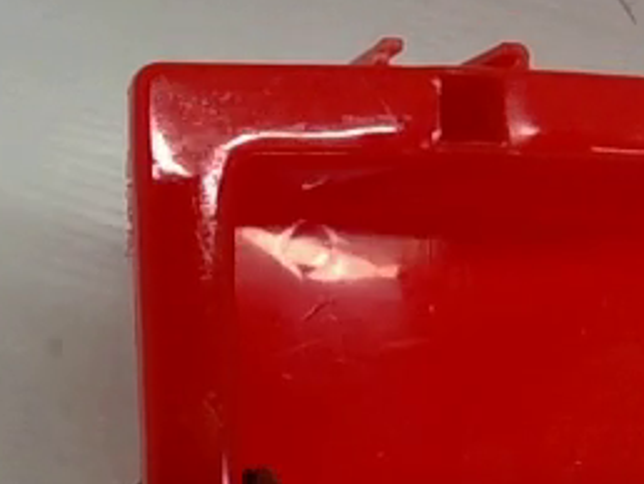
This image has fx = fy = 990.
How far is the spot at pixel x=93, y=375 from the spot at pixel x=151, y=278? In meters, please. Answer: They're about 0.127 meters apart.
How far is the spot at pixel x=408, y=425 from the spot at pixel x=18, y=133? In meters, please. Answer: They're about 0.114 meters apart.
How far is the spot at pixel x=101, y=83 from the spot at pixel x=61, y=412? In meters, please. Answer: They're about 0.076 meters apart.
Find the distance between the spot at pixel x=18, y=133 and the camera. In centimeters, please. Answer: Around 22.3 centimeters.
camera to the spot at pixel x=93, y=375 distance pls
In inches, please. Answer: Its depth is about 8.8 inches.
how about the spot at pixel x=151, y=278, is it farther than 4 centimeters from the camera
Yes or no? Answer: yes
